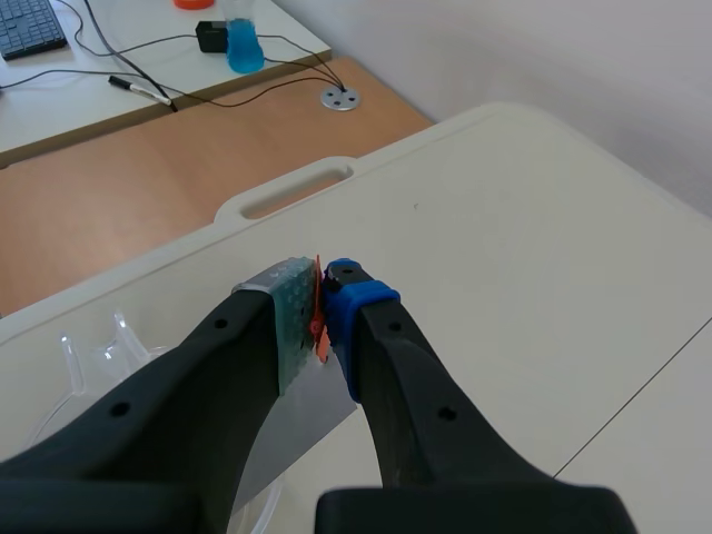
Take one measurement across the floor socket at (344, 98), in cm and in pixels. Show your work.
Real size ~ 7.1 cm
Edge pixels: (320, 98), (359, 98)
Size in the image = 359 - 320 = 39 px
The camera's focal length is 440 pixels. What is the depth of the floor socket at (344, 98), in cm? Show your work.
Distance = focal length * real size / size in the image = 440 * 7.1 / 39 = 80.1 cm
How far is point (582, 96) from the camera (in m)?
0.54
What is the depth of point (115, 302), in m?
0.28
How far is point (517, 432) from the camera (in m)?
0.25
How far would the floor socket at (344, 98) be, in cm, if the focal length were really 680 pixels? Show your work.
Distance = focal length * real size / size in the image = 680 * 7.1 / 39 = 123.8 cm
